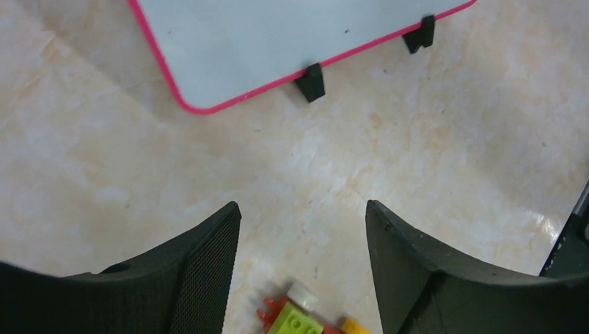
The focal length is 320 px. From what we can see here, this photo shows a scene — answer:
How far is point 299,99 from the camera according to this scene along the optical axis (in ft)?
1.037

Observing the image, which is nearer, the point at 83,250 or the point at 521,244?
the point at 83,250

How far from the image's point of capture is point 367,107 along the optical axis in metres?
0.334

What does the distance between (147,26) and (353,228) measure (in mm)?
244

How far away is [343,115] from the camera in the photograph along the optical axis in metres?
0.326

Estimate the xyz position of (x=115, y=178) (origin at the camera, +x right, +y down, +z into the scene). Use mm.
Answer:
(-150, 9, 268)

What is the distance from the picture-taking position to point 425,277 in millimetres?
74

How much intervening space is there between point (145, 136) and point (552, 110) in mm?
487

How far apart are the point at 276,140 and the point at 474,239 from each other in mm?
251

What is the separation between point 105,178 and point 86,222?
0.125 ft

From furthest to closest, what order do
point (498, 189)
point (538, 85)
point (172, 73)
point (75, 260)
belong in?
point (538, 85) → point (498, 189) → point (75, 260) → point (172, 73)

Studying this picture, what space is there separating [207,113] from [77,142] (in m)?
0.109

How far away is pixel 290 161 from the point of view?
0.307 meters

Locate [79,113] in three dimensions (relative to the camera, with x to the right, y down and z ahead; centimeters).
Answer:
(-17.9, -4.5, 26.7)

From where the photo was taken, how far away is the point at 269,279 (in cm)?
29.1

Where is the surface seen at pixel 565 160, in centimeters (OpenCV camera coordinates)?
(35.4, -0.9, 39.9)

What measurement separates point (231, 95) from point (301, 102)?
0.252ft

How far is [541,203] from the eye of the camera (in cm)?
38.2

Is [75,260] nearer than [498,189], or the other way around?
[75,260]

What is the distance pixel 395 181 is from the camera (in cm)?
33.4

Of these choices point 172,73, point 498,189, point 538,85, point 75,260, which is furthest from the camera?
point 538,85

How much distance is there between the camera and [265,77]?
27.4 cm

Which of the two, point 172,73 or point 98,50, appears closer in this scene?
point 172,73
